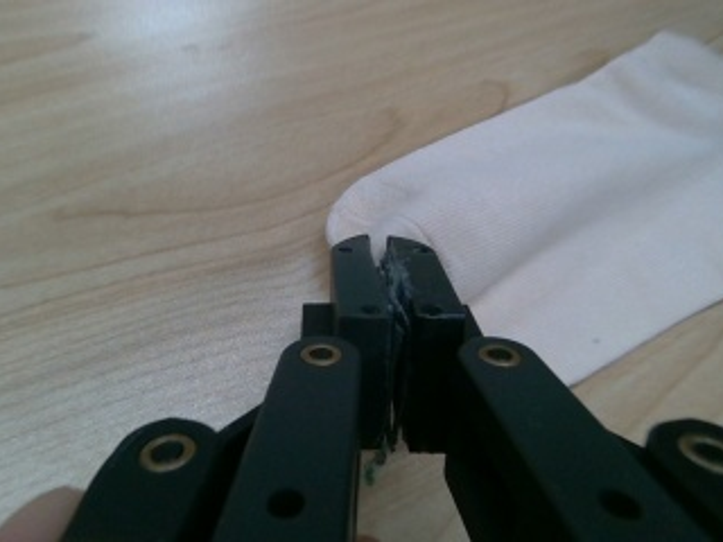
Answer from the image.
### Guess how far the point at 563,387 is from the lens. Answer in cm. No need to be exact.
7

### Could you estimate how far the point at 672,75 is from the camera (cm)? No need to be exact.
18

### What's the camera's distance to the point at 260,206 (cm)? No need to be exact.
13

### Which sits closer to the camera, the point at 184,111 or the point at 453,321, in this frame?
point at 453,321

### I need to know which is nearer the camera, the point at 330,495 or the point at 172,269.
point at 330,495

